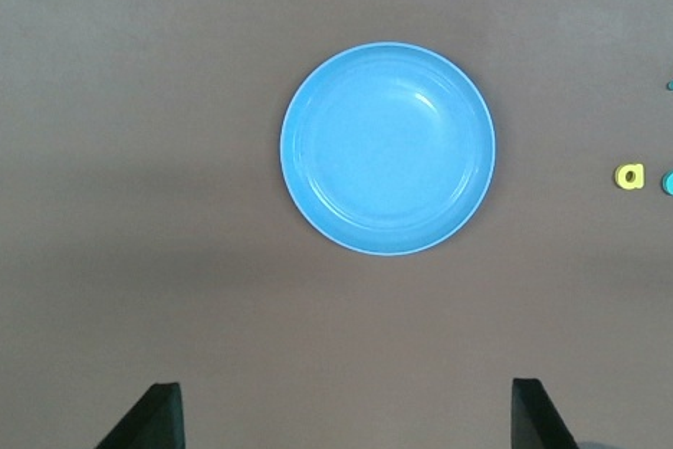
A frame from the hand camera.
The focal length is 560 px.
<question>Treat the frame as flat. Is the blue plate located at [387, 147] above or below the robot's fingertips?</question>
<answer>above</answer>
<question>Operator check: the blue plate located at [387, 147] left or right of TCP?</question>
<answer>right</answer>
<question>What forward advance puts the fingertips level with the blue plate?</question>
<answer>0.378 m</answer>
